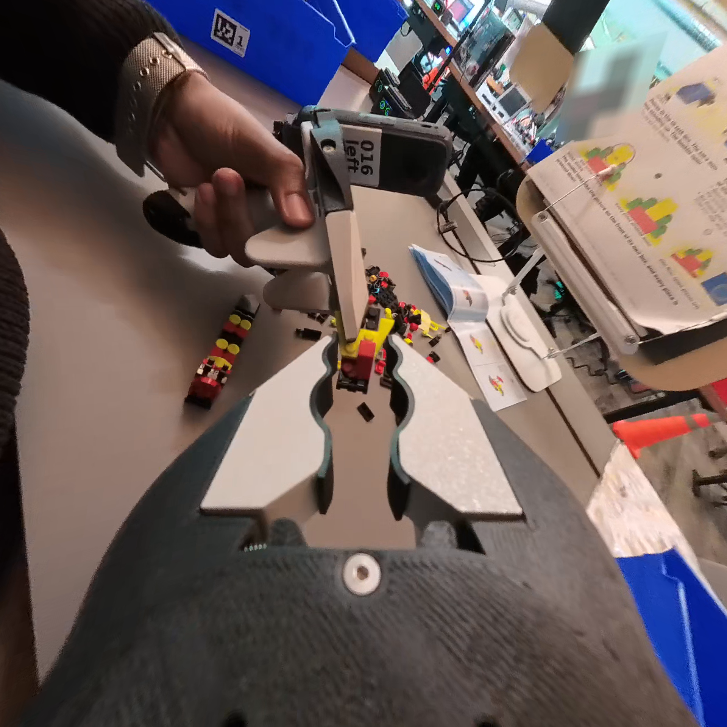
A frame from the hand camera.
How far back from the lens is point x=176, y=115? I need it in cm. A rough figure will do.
18cm
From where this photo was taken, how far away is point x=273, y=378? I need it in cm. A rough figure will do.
10cm
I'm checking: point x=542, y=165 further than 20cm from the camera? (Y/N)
Y
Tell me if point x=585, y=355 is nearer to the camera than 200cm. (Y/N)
N
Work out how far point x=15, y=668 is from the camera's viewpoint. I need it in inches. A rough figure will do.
5in
